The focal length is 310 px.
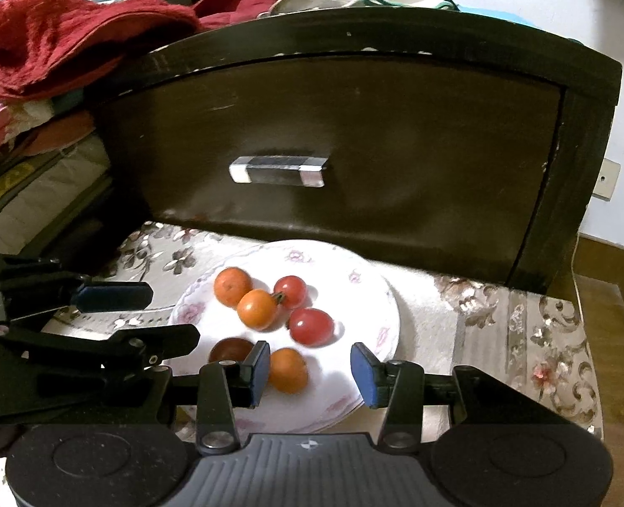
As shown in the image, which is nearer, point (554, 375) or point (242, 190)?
point (554, 375)

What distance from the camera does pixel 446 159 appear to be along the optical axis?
214 mm

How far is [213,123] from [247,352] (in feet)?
0.690

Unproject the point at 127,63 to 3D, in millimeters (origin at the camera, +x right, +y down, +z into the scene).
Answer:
(-192, -205, 240)

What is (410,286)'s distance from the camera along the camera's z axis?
0.863ft

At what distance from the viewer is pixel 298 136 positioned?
0.249 metres

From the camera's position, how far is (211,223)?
1.206 ft

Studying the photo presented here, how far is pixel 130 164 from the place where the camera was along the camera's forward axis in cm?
34.9

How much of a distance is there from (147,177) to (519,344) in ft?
1.458

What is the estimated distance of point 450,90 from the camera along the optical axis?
178 mm

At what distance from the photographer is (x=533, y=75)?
0.141m

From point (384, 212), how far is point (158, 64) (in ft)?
0.856

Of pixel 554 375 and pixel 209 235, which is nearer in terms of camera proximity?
pixel 554 375

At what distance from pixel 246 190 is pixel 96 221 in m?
0.248

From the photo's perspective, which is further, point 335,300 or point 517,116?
point 335,300

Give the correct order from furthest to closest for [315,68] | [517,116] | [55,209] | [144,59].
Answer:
1. [55,209]
2. [144,59]
3. [315,68]
4. [517,116]

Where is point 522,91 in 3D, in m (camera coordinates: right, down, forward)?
(0.142, -0.114, 0.154)

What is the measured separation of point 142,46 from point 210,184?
18.3cm

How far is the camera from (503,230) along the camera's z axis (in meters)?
0.230

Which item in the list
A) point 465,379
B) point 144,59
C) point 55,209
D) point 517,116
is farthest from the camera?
point 55,209

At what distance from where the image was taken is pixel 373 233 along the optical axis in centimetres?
28.8

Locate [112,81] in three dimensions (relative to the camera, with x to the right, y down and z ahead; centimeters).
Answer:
(-22.5, -20.1, 26.0)

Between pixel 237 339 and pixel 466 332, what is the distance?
17.9cm
